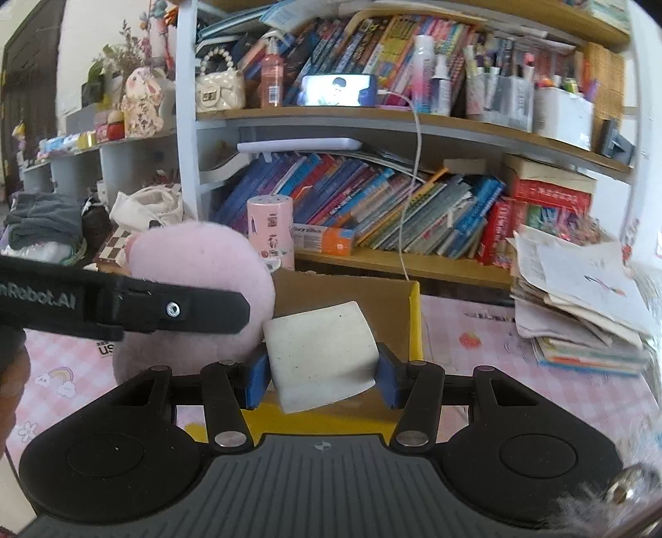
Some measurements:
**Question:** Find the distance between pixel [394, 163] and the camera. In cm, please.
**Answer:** About 56.4 cm.

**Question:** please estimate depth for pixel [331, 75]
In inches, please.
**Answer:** Depth: 19.7 in.

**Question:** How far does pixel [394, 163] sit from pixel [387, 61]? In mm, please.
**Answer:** approx 208 mm

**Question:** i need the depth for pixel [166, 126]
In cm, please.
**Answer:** About 57.6 cm from the camera.

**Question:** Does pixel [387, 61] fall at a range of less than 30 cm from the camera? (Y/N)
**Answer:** N.

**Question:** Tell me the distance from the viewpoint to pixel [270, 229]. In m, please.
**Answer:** Its depth is about 0.518 m.

